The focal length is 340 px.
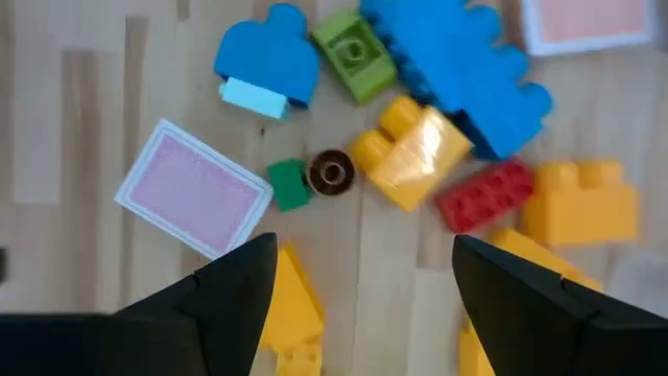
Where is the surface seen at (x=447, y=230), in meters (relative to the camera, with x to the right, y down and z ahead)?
(0.086, 0.031, 0.261)

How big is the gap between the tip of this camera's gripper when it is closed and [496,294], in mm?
40

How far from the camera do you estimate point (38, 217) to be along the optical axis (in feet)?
0.802

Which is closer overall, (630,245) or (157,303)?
(157,303)

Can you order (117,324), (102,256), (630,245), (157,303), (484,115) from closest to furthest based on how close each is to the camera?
(117,324)
(157,303)
(484,115)
(102,256)
(630,245)

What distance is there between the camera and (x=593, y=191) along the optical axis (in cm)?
23.3

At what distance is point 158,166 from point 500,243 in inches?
9.72

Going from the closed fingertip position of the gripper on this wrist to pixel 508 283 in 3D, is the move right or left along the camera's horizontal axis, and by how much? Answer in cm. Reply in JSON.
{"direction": "right", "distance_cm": 2.9}

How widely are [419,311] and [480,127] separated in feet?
0.474

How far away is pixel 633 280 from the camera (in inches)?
10.67

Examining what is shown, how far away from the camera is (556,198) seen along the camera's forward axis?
9.16 inches

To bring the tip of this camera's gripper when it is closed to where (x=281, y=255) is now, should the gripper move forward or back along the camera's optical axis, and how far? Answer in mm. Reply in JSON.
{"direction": "forward", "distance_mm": 116}

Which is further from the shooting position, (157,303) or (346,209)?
(346,209)

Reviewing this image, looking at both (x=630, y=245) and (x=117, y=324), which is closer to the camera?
(x=117, y=324)

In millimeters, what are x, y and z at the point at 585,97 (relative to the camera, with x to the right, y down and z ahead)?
(192, -71, 260)

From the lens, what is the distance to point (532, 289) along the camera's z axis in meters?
0.069

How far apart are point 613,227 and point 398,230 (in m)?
0.148

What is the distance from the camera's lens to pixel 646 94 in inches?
10.32

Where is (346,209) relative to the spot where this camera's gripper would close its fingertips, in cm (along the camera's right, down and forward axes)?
(-0.2, -0.4, 14.7)

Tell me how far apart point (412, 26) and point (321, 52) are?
64 mm

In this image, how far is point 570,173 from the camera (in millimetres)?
235

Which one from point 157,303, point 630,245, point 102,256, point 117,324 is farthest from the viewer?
point 630,245

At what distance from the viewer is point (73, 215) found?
246 millimetres

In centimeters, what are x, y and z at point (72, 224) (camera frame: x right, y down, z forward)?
(-19.2, 2.5, 24.6)

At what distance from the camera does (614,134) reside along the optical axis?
0.263m

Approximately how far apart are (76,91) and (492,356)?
0.295 m

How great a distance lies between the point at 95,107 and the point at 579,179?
351 mm
